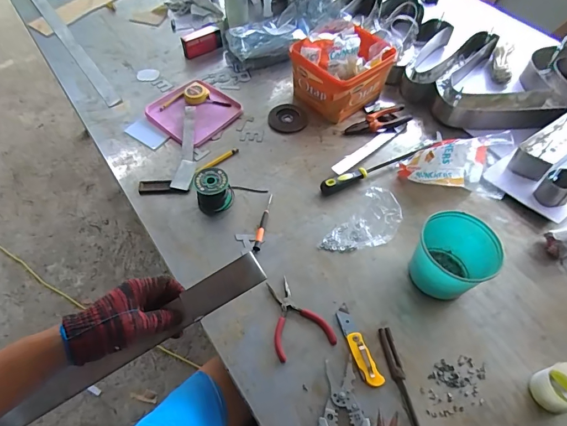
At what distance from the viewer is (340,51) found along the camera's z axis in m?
0.94

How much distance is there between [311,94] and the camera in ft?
3.09

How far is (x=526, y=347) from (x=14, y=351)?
74.4cm

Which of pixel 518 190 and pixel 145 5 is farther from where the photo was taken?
pixel 145 5

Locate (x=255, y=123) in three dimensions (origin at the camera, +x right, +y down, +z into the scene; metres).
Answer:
(-0.072, -0.214, 0.954)

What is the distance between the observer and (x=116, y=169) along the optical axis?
85.4cm

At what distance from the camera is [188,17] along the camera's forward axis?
121.6 cm

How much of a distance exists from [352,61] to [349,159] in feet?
0.78

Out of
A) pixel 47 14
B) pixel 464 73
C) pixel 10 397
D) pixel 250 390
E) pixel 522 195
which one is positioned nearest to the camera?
pixel 10 397

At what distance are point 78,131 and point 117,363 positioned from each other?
1819 millimetres

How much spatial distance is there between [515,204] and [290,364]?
575 mm

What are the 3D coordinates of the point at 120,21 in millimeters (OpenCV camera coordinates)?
(-500, -572, 1181)

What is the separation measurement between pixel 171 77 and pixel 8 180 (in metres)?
1.29

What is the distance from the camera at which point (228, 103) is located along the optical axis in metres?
0.98

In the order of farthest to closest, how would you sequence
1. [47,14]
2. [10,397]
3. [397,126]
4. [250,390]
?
[47,14] → [397,126] → [250,390] → [10,397]

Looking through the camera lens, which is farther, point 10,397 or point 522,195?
point 522,195

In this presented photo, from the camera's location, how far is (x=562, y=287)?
0.72 metres

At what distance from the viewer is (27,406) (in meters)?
0.46

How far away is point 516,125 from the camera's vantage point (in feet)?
3.13

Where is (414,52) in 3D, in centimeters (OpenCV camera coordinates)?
(36.3, -44.6, 115.3)

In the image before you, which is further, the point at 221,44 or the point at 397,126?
the point at 221,44

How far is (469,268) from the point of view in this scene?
2.394ft

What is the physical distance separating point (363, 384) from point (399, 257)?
264mm
